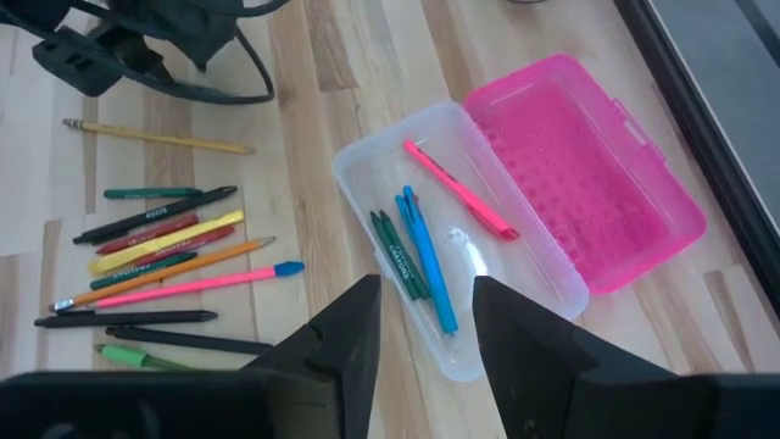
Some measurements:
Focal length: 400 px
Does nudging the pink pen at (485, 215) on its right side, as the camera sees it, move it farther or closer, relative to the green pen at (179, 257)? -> closer
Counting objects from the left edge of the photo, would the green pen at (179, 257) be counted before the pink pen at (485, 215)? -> yes
